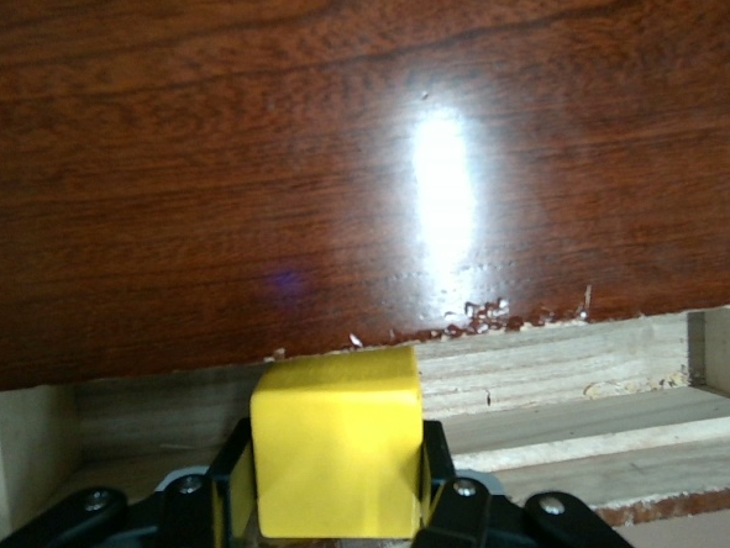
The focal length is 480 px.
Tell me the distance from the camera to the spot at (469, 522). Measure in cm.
10.2
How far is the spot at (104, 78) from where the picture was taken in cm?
12.5
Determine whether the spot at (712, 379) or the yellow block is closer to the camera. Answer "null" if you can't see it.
yellow block
